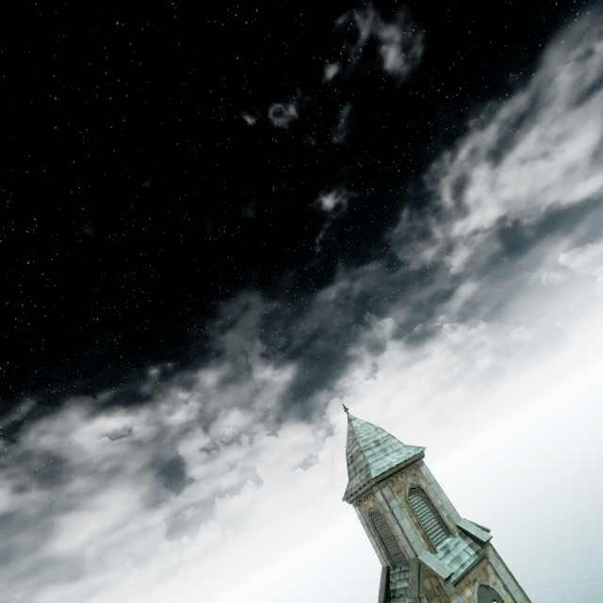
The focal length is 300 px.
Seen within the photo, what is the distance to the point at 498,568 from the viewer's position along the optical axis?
19.3 metres

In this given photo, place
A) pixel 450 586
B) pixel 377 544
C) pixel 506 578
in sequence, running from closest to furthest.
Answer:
1. pixel 450 586
2. pixel 506 578
3. pixel 377 544

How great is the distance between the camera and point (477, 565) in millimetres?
19016

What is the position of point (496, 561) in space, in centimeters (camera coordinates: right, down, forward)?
(1261, 1683, 1955)

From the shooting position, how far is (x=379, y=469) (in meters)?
22.3

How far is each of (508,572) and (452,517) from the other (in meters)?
4.15

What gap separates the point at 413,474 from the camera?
75.5ft

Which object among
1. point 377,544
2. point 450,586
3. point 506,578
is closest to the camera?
point 450,586

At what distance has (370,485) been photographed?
22.0 m

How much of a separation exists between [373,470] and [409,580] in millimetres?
6179

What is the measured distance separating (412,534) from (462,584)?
3.36 m

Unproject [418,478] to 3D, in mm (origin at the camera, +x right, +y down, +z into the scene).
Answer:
(8924, 13440, 22938)

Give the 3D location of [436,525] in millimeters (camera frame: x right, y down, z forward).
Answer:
(9396, 15551, 20953)

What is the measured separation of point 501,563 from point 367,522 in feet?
28.6

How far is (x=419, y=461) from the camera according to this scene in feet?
78.5

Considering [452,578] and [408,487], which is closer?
[452,578]

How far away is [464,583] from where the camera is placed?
18.2 m

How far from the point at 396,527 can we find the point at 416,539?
137 cm

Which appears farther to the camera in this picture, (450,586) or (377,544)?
(377,544)

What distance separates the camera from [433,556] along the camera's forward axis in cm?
1905

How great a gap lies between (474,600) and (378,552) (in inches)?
266

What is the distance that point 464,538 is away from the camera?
2047 centimetres
